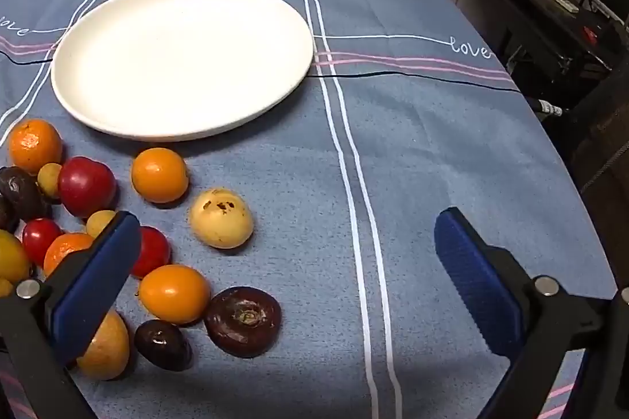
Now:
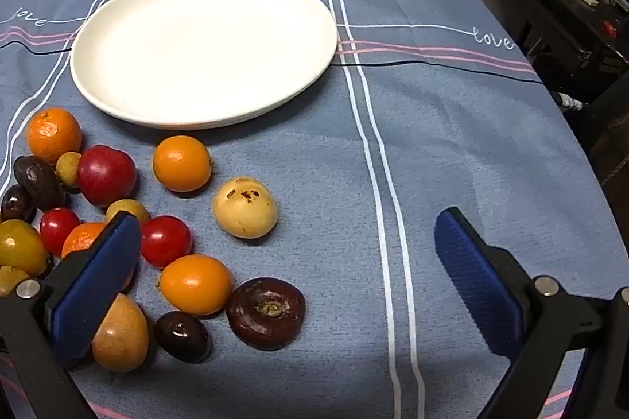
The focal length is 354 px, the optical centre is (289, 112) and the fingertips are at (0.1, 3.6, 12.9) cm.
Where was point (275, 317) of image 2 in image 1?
[251, 325]
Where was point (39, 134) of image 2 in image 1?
[20, 145]
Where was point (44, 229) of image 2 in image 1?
[26, 240]
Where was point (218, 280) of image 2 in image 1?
[196, 289]
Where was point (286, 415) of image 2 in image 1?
out of view
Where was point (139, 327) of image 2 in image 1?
[119, 335]
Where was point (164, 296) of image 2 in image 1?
[144, 305]
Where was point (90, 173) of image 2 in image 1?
[70, 184]
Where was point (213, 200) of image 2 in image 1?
[190, 211]
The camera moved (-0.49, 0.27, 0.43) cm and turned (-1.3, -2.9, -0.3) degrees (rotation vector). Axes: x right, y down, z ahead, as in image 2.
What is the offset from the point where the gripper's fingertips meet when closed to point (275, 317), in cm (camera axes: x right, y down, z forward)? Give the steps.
In image 1: (251, 325)
Lens distortion: too large to triangulate
Estimated depth ≈ 15.9 cm
Right of the camera ≈ -0.7 cm
Down from the camera ≈ 10.5 cm
From the fingertips = (right, down, depth) − fingertips = (-0.7, 10.5, 15.9) − (0.1, 3.6, 12.9) = (-0.8, 6.9, 3.0) cm
Between the fingers? no
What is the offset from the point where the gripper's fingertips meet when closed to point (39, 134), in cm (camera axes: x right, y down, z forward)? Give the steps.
In image 1: (20, 145)
Lens distortion: too large to triangulate
Estimated depth ≈ 21.5 cm
Right of the camera ≈ -18.7 cm
Down from the camera ≈ 1.7 cm
From the fingertips = (right, down, depth) − fingertips = (-18.7, 1.7, 21.5) − (0.1, 3.6, 12.9) = (-18.8, -1.9, 8.6) cm
Between the fingers? no
